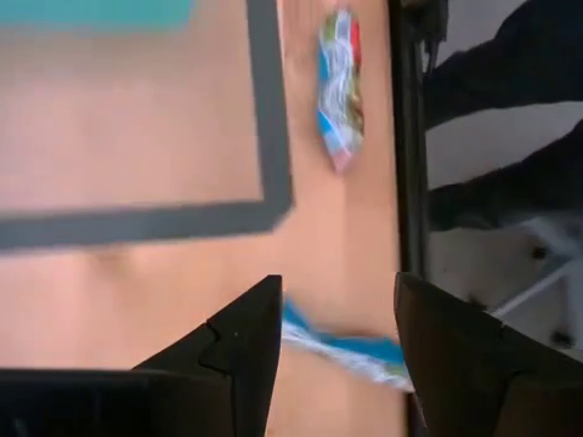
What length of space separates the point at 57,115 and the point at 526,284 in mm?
1429

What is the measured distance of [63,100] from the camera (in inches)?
10.39

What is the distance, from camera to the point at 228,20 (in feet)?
1.00

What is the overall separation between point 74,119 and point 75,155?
2.5 centimetres

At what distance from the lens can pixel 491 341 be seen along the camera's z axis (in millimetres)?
66

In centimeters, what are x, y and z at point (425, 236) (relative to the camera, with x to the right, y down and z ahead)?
(11.6, 1.5, 34.0)

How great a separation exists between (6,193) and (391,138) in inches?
11.40

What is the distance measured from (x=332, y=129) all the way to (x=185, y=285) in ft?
0.52

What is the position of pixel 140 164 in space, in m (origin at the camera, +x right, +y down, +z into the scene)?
(-0.106, -0.038, 0.275)

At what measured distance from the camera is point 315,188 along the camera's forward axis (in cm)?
31.5

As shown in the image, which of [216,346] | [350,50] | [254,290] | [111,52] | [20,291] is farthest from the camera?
[350,50]

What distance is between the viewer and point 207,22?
29.9 cm

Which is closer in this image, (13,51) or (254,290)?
(254,290)

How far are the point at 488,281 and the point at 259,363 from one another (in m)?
1.38

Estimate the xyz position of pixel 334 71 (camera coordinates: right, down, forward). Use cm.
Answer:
(3.4, -11.5, 30.8)

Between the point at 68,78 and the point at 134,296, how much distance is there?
156mm

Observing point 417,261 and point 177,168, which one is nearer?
point 177,168

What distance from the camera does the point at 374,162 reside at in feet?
1.09

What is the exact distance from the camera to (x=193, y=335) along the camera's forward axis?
69 millimetres

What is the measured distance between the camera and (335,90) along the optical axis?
1.005ft

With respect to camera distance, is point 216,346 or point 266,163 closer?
point 216,346

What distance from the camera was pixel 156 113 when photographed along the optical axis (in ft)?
0.92

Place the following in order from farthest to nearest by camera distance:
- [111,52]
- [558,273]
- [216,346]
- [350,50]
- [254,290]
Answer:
[558,273], [350,50], [111,52], [254,290], [216,346]
